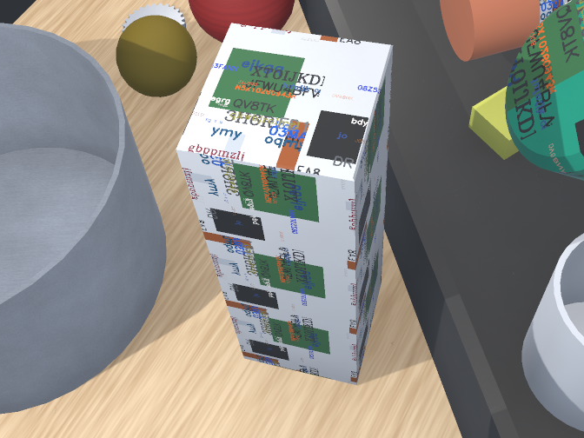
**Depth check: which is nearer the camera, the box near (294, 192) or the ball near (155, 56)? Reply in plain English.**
The box, by the look of it.

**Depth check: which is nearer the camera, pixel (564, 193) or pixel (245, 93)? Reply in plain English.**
Pixel (245, 93), by the look of it.

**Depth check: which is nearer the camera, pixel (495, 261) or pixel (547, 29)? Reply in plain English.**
Pixel (547, 29), by the look of it.

